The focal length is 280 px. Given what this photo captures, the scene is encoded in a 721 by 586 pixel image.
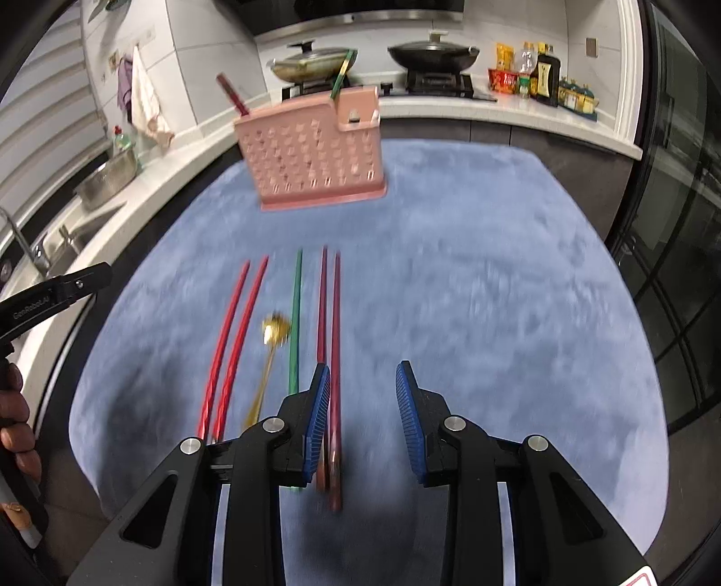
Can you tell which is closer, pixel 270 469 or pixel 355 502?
pixel 270 469

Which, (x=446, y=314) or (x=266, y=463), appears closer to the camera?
(x=266, y=463)

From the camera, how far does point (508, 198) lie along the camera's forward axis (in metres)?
0.334

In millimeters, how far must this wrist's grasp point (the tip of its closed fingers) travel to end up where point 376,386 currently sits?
75

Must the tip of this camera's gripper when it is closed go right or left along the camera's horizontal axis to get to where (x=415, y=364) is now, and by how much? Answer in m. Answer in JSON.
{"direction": "right", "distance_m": 0.039}

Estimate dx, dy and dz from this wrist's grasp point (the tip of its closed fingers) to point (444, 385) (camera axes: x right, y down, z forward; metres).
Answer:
(0.059, 0.023, 0.062)

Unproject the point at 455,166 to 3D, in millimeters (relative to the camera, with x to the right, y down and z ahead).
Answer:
(154, -227, 405)

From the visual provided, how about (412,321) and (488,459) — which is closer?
(488,459)

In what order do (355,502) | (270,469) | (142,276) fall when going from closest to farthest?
(270,469), (355,502), (142,276)

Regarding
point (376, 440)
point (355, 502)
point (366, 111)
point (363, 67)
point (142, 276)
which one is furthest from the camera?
point (363, 67)

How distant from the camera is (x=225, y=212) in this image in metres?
0.407

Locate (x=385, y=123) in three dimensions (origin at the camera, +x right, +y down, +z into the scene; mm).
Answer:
(61, -483, 638)

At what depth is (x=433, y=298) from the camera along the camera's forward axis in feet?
0.794

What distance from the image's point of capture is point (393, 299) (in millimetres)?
248

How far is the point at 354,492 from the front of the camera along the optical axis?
15.2cm

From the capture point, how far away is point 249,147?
0.303 metres

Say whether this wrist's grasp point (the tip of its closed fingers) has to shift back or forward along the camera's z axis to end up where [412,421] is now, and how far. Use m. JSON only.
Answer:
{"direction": "back", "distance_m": 0.046}

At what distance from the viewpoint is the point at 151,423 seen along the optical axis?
0.627ft

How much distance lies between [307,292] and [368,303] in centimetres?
6.2

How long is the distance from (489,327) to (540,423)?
0.301ft

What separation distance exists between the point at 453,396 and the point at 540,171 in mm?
452

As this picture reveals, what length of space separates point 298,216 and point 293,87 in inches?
31.15

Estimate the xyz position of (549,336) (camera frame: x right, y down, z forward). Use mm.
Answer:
(161, 29, 200)

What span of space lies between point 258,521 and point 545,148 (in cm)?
92.9

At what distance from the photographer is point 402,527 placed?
5.19 inches

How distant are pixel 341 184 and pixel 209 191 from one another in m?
0.325

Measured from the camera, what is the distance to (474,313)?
0.226 meters
